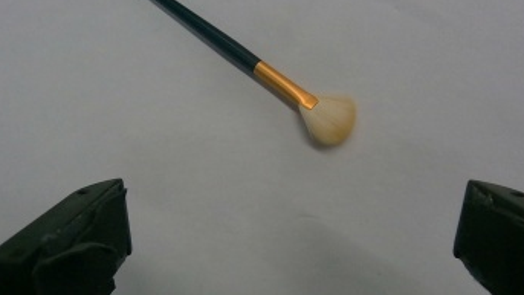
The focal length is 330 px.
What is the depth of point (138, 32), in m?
0.181
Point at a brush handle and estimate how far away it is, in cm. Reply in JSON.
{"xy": [231, 49], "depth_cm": 16.9}
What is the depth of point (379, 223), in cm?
14.5
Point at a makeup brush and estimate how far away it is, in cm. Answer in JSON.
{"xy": [327, 112], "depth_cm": 15.4}
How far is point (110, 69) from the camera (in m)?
0.173
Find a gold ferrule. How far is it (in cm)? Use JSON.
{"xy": [272, 77], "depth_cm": 16.2}
